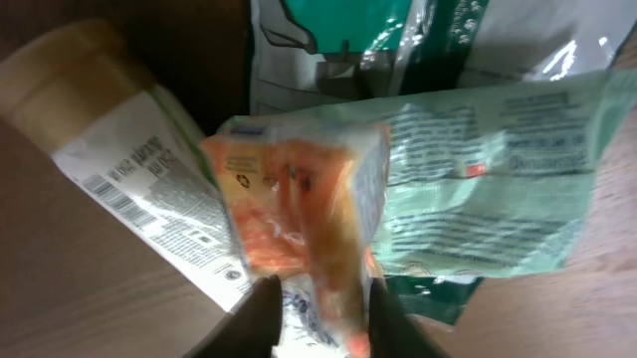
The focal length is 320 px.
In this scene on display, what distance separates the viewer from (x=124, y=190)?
4.47 inches

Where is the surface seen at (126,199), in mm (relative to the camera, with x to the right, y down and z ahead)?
(-68, 8, 115)

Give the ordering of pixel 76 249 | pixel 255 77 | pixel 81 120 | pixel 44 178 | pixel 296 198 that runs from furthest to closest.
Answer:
pixel 76 249 → pixel 44 178 → pixel 255 77 → pixel 81 120 → pixel 296 198

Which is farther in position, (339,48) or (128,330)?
(128,330)

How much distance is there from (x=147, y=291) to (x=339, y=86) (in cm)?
19.4

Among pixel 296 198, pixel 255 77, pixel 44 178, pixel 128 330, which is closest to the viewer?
pixel 296 198

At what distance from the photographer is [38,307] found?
0.241 meters

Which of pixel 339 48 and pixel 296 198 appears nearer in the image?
pixel 296 198

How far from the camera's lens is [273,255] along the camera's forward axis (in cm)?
9.9

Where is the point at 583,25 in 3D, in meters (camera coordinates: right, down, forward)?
(0.094, -0.053, 0.112)

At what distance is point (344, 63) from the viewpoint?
12.2 centimetres

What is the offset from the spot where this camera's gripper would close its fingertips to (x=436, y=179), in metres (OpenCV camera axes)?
(0.042, -0.034, 0.016)

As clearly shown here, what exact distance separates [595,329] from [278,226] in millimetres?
229

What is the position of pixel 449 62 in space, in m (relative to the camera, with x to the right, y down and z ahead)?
(0.050, -0.043, 0.121)

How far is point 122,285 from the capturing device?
220 mm

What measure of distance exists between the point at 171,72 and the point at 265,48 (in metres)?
0.046

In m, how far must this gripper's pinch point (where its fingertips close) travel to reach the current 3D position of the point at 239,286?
0.067

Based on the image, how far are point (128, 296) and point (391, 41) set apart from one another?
0.234 meters

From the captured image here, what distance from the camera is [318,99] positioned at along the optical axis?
0.422 ft

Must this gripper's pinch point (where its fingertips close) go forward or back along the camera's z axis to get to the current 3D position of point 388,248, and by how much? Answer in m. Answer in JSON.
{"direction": "forward", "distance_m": 0.030}

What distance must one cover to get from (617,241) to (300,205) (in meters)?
0.181

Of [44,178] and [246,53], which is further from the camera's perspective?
[44,178]

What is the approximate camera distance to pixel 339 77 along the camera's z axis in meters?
0.124

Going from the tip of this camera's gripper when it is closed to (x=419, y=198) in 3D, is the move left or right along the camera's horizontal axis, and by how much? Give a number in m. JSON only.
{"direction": "right", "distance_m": 0.037}

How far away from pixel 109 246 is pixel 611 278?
295 millimetres

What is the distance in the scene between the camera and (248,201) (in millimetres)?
93

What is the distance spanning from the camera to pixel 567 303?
7.53 inches
